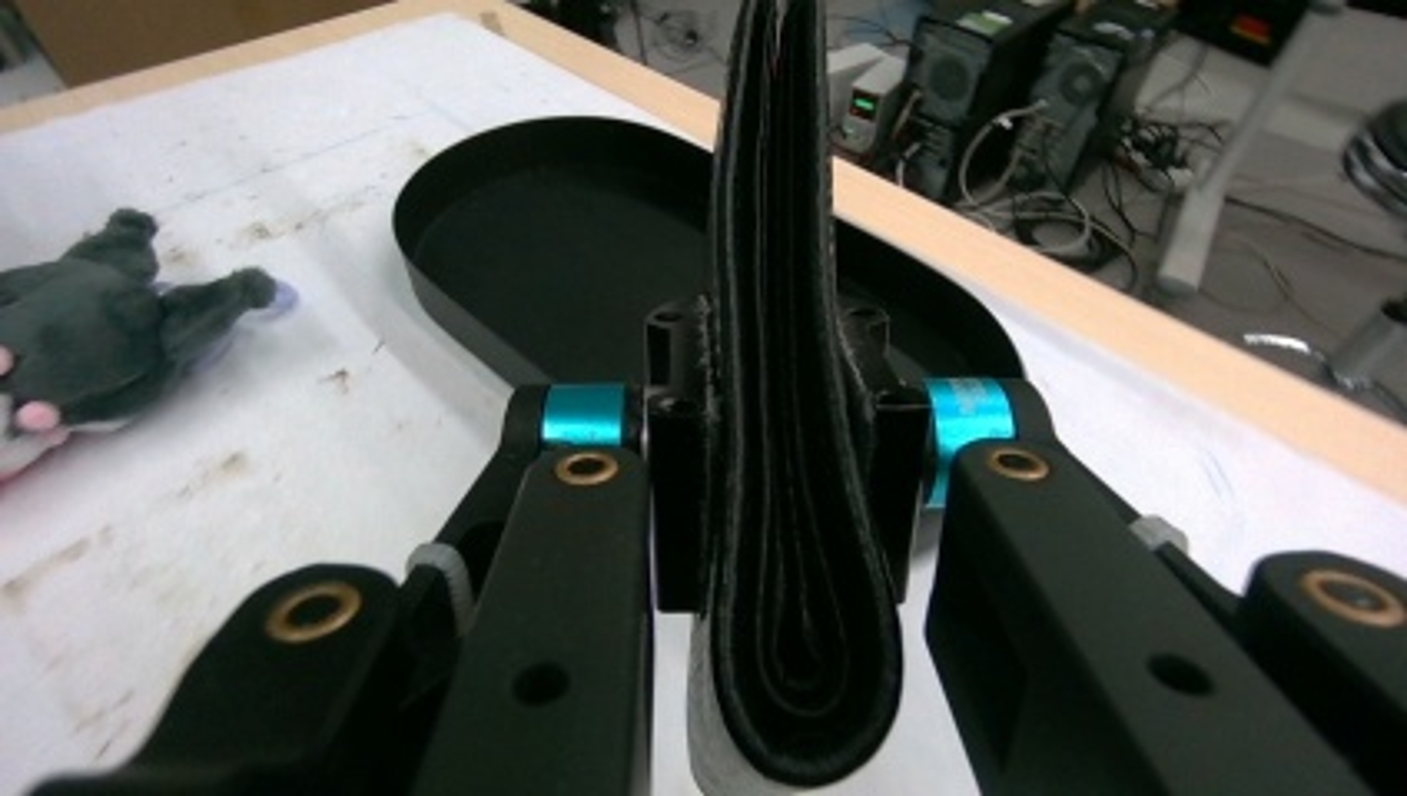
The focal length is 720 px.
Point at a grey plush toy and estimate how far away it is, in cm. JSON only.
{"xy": [104, 336], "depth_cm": 24.5}
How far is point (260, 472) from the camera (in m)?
0.258
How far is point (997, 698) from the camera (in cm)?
6.7
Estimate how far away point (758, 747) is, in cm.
8.0
